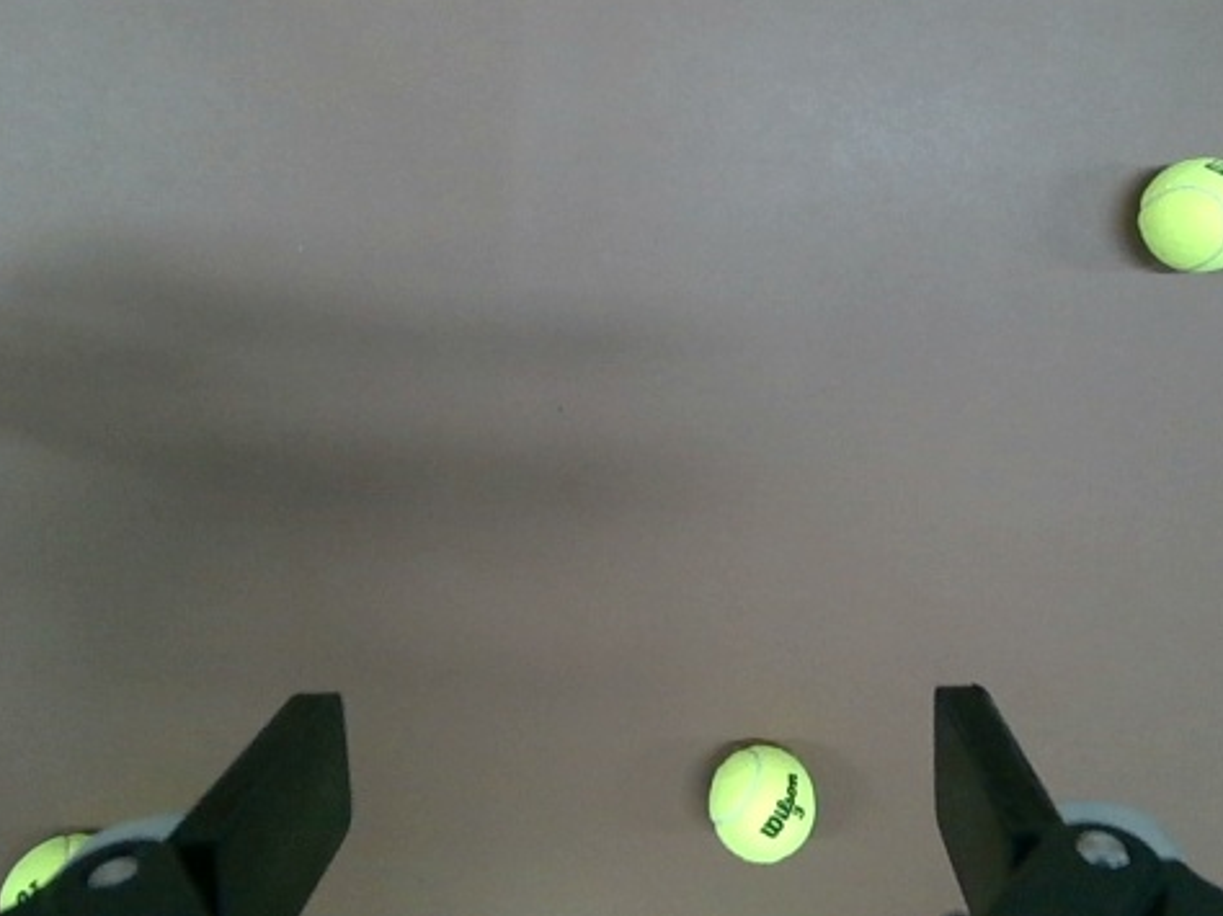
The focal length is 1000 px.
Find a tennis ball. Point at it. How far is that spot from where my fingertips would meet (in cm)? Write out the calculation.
Where the fingertips would meet: at (642, 703), depth: about 16.4 cm
Tennis ball: at (1203, 205), depth: about 55.7 cm
Forward = object depth - fingertip depth = 55.7 - 16.4 = 39.3 cm
Right of the fingertips: about 28.9 cm
Down from the fingertips: about -13.5 cm
Straight-line distance = sqrt(forward^2 + right^2 + down^2) = sqrt(39.3^2 + 28.9^2 + (-13.5)^2) = 50.6 cm
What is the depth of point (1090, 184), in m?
0.608
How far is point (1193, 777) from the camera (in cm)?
66.3
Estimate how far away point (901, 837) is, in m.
0.672
